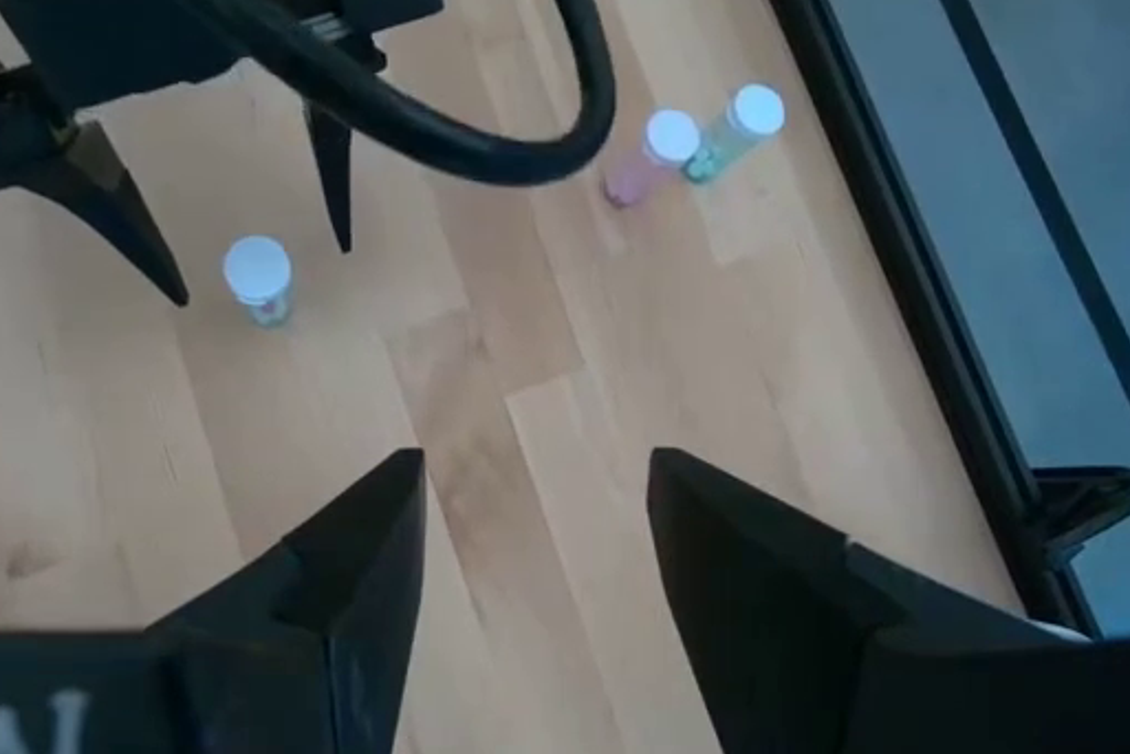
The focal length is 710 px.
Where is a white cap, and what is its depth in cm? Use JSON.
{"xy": [256, 267], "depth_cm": 28.5}
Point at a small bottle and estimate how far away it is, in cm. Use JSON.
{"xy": [644, 168], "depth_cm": 34.6}
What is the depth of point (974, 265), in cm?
146.0
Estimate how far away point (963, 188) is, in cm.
148.9
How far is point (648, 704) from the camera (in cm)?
34.5
